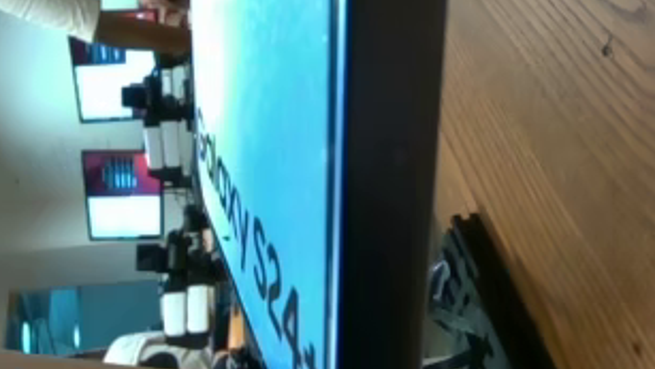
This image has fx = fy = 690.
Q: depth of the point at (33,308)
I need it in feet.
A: 13.9 ft, roughly.
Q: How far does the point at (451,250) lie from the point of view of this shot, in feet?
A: It's 1.6 ft away.
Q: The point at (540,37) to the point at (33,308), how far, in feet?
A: 14.4 ft
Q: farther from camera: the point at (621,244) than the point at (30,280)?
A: No
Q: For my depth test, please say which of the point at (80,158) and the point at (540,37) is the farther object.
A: The point at (80,158) sits farther back.
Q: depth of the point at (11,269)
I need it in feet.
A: That's 14.0 ft.
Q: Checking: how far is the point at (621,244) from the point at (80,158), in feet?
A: It comes to 13.3 ft.
